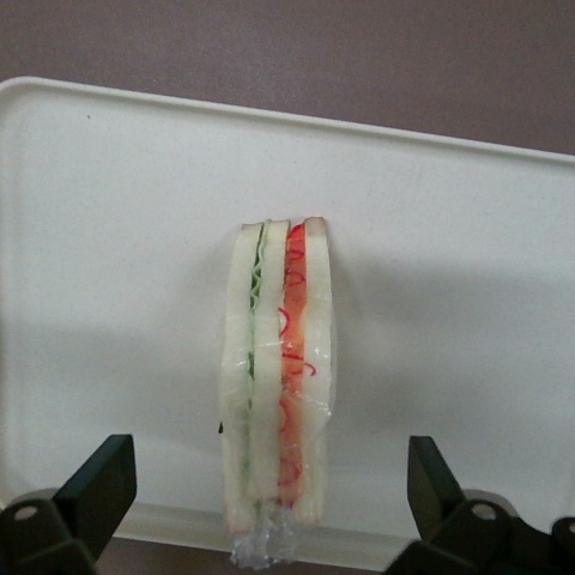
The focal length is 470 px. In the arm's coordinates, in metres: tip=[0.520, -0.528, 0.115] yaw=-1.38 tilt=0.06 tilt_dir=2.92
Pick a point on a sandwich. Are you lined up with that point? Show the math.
Sandwich: at (279, 383)
Going straight down, the gripper lands at: (280, 411)
Gap right in the picture ≈ -0.001 m
Gap up in the picture ≈ 0.010 m
Picture right, in the arm's axes = (cos(yaw), sin(yaw)) = (cos(-1.38), sin(-1.38)) = (0.190, -0.982)
Picture up, in the arm's axes = (-sin(yaw), cos(yaw)) = (0.982, 0.190)
Move = gap right × picture right + gap up × picture up = -0.001 × (0.190, -0.982) + 0.010 × (0.982, 0.190) = (0.010, 0.003) m
Target = tip + move = (0.520, -0.528) + (0.010, 0.003) = (0.530, -0.525) m
Distance to move = √(0.010² + 0.003²) = 0.010 m
Lined up (within 0.02 m)? 0.010 < 0.02, so yes
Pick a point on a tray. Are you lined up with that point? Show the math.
Tray: at (104, 240)
Going straight down, the gripper lands at: (280, 411)
Gap right in the picture ≈ -0.105 m
Gap up in the picture ≈ 0.060 m
Picture right, in the arm's axes = (cos(yaw), sin(yaw)) = (cos(-1.38), sin(-1.38)) = (0.190, -0.982)
Picture up, in the arm's axes = (-sin(yaw), cos(yaw)) = (0.982, 0.190)
Move = gap right × picture right + gap up × picture up = -0.105 × (0.190, -0.982) + 0.060 × (0.982, 0.190) = (0.039, 0.115) m
Target = tip + move = (0.520, -0.528) + (0.039, 0.115) = (0.559, -0.413) m
Distance to move = √(0.039² + 0.115²) = 0.121 m
Lined up (within 0.02 m)? 0.121 ≥ 0.02, so no
